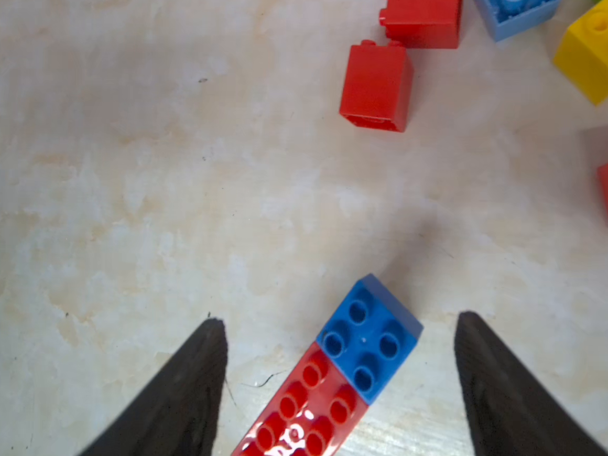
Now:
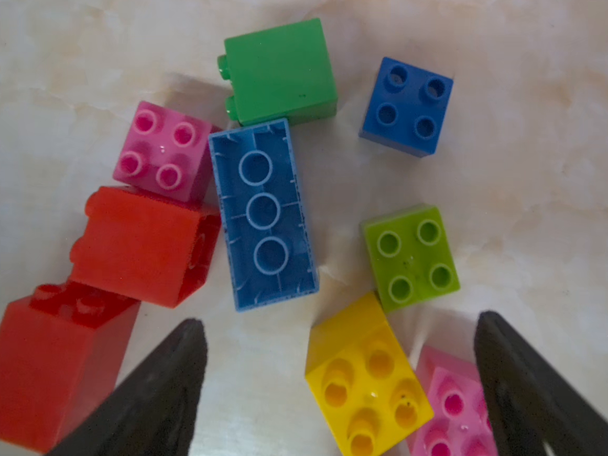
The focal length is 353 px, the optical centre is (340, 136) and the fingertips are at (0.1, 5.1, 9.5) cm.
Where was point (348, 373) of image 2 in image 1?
[605, 13]
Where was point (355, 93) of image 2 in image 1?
out of view
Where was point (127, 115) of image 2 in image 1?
out of view
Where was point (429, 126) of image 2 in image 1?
out of view
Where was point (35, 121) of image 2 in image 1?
out of view
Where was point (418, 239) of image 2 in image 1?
out of view
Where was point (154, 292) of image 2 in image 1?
[438, 16]
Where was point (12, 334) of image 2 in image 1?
[357, 58]
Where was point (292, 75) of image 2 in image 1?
out of view
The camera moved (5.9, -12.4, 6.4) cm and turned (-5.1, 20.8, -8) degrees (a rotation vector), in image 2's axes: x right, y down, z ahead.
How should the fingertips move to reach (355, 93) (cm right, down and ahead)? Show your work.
Same point in image 1: out of view, so can't triangulate
Depth ≈ 16.8 cm
Right of the camera = (x - centre x) · depth / focal length = (355 - 340) · 16.8 / 353 = 0.7 cm
Down from the camera = (y - centre y) · depth / focal length = (93 - 136) · 16.8 / 353 = -2.0 cm
From the fingertips = (right, down, depth) - fingertips = (0.7, -2.0, 16.8) - (0.1, 5.1, 9.5) = (0.6, -7.1, 7.3) cm
Would the fingertips close on that exact spot? no
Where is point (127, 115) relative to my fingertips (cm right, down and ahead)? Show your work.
Same point in image 1: out of view, so can't triangulate
Depth ≈ 16.4 cm
Right of the camera = (x - centre x) · depth / focal length = (127 - 340) · 16.4 / 353 = -9.9 cm
Down from the camera = (y - centre y) · depth / focal length = (115 - 136) · 16.4 / 353 = -1.0 cm
From the fingertips = (right, down, depth) - fingertips = (-9.9, -1.0, 16.4) - (0.1, 5.1, 9.5) = (-10.0, -6.1, 6.9) cm
Would the fingertips close on that exact spot? no
